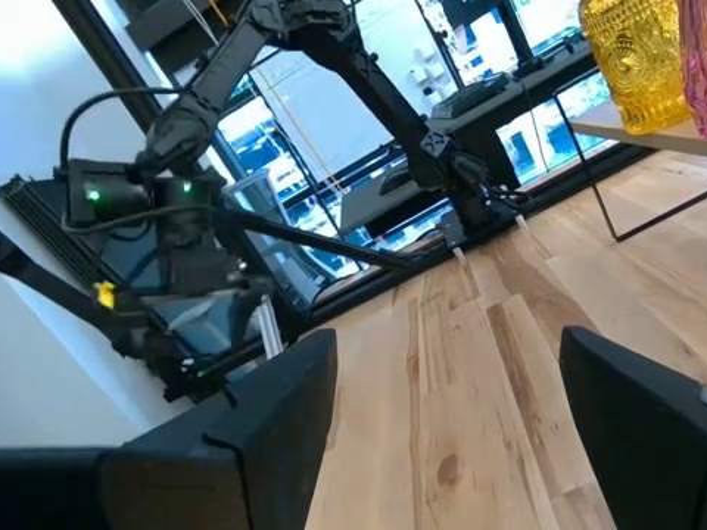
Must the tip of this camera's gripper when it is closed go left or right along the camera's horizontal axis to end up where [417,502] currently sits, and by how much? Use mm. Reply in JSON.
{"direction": "right", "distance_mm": 24}

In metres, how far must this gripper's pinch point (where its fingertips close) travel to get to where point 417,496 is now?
0.28

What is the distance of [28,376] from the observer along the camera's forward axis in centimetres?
285.1

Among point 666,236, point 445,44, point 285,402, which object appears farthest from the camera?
point 445,44

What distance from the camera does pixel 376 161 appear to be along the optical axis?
350.7 centimetres

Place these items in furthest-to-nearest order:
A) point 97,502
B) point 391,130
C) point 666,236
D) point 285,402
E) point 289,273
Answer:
point 289,273 > point 391,130 > point 666,236 > point 285,402 > point 97,502

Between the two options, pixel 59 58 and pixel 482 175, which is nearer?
pixel 482 175

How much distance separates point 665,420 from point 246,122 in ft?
12.34

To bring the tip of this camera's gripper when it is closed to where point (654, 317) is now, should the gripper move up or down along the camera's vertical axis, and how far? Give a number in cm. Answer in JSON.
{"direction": "down", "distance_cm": 2.4}

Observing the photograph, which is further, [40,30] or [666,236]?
[40,30]

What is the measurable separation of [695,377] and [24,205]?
3500mm

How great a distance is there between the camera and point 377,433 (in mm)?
448

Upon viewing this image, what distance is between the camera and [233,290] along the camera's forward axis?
543 millimetres

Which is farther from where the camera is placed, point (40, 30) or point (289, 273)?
point (40, 30)

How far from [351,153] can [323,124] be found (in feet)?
0.93

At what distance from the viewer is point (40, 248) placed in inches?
119.94

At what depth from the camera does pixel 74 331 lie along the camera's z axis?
2.99 metres

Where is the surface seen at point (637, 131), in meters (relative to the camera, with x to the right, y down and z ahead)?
(0.201, -0.095, 0.318)

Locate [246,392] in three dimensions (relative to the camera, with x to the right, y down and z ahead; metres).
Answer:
(-0.016, 0.019, 0.074)

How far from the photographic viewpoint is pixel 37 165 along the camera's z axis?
10.879 ft

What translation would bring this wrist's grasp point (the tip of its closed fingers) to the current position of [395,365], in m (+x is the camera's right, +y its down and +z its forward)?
(0.027, 0.097, 0.439)

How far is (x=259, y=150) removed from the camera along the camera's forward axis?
3.63 meters

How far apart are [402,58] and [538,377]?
3.25 meters

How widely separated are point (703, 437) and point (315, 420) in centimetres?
6.1

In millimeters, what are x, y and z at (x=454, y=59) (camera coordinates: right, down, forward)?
(648, -1312, 2994)

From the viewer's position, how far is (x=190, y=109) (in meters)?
0.53

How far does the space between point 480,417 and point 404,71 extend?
3260mm
